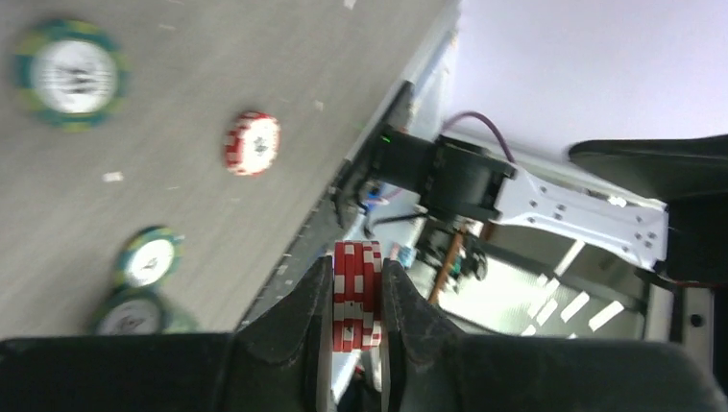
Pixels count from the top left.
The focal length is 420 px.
Q1. Distance of point (x=645, y=38) from the lens, in centimeters?
A1. 55.6 cm

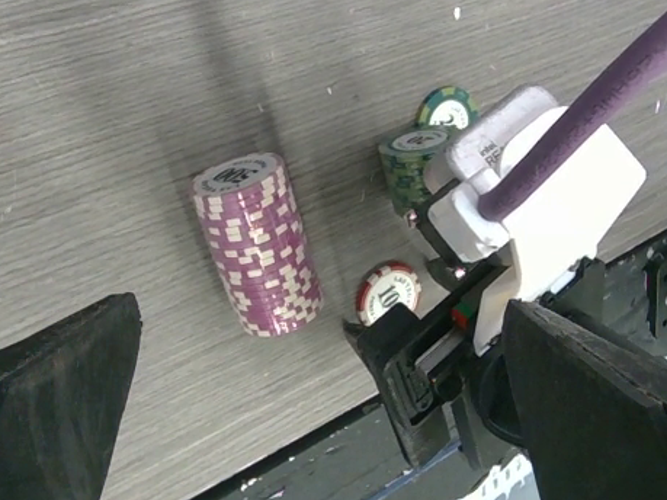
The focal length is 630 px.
Q2. Distance of point (x=247, y=48) from the lens, in centimeters?
A2. 25.9 cm

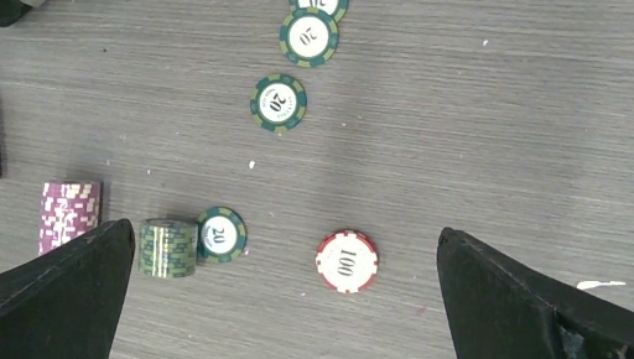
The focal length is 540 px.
Q3. Distance of point (x=167, y=4) from the lens, in centimeters?
A3. 38.6 cm

